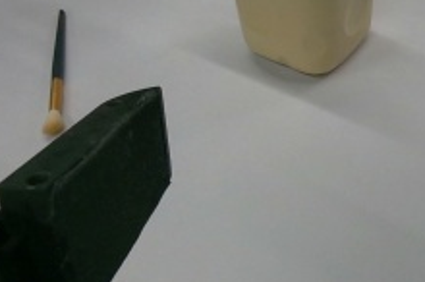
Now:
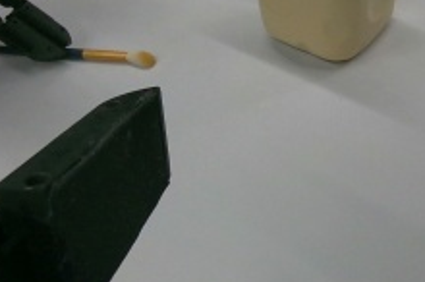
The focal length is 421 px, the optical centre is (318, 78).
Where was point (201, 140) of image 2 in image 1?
[183, 154]
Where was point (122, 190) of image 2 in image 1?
on the gripper
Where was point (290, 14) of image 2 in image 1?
[270, 30]
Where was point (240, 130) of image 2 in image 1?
[221, 144]
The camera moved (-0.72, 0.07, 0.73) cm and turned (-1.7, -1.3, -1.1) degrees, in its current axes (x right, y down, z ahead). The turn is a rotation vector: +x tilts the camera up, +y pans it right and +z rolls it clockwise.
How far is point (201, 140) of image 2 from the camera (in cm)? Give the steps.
Match in image 1: (183, 154)
Lens distortion: small
With the camera's turn undone = (183, 154) rotated by (1.7, 1.3, 1.1) degrees = (193, 138)
Disparity in x = 193 - 201 = -8 px, too small to triangulate
Depth by eye ≈ 25.2 cm
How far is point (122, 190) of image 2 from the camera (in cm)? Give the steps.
Match in image 1: it moves with the camera, so can't triangulate
Depth by eye ≈ 7.4 cm
